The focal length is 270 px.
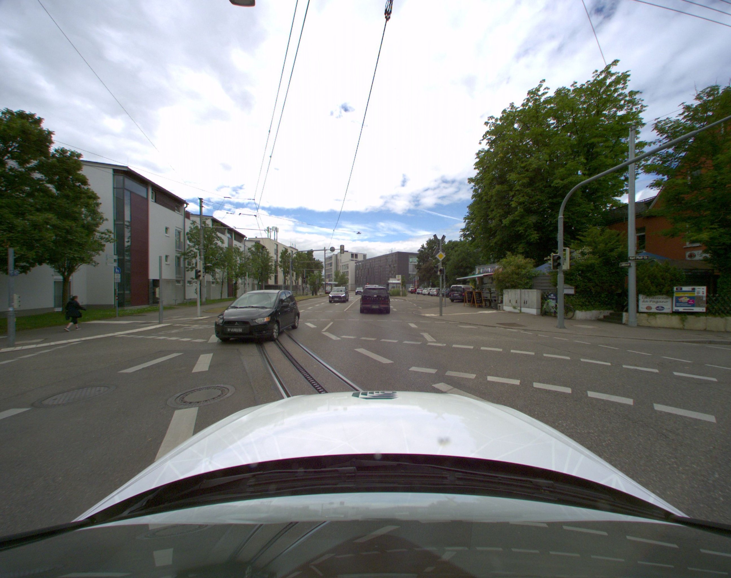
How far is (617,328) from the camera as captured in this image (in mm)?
11092

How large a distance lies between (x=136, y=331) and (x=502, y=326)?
51.6 feet

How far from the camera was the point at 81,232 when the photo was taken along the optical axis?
12931mm

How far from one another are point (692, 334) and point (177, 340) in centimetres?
1776

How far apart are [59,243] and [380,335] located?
15936mm

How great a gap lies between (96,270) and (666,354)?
105ft

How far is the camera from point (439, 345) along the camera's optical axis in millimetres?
7465

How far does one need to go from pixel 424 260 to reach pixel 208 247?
1795 inches

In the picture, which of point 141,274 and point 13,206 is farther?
point 141,274

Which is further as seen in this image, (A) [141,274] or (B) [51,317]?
(A) [141,274]

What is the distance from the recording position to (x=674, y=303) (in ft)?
37.4

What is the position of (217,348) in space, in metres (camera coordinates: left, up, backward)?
(3.98, -1.56, -7.12)

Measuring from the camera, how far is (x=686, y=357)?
6.53 metres

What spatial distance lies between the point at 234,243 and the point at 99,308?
25.5 meters

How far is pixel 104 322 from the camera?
15722 mm

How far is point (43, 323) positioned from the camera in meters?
14.2

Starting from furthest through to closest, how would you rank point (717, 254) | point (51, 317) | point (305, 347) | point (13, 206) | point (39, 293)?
point (39, 293) → point (51, 317) → point (717, 254) → point (13, 206) → point (305, 347)

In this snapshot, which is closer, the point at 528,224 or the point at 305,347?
the point at 305,347

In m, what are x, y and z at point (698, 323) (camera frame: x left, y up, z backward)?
(-13.46, -1.47, -11.24)

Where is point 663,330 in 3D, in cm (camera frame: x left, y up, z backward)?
(-1155, -168, -1080)

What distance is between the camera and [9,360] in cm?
691

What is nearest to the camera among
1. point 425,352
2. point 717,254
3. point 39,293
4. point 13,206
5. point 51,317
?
point 425,352

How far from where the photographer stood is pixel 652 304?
11846 mm
